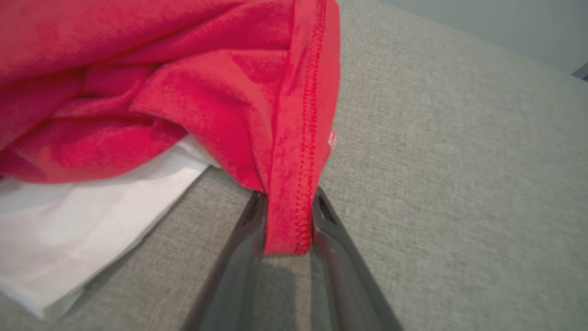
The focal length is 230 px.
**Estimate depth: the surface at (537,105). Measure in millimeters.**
146 millimeters.

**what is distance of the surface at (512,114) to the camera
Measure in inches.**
5.2 inches.

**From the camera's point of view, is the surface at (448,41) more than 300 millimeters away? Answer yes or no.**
No.

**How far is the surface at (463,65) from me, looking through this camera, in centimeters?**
15.5 centimeters.

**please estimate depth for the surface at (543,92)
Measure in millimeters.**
159 millimeters.

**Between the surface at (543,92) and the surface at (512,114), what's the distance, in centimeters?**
6.5 centimeters.

